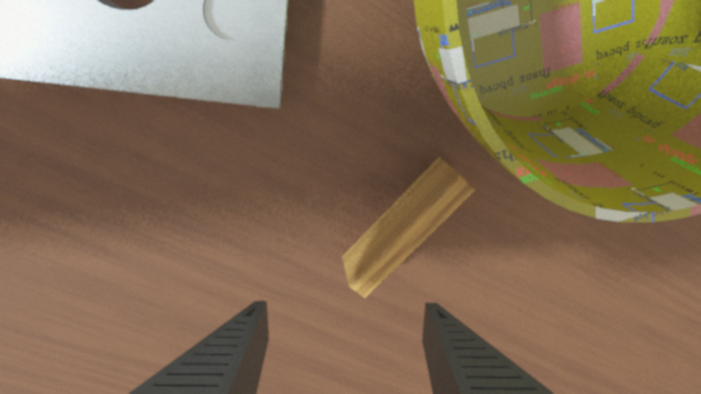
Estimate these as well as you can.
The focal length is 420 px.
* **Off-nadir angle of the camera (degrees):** 23
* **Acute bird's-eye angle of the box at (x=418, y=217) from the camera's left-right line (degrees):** 47
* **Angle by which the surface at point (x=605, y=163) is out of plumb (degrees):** 11
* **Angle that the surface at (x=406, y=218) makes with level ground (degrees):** 90
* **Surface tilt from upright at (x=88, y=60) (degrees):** 90
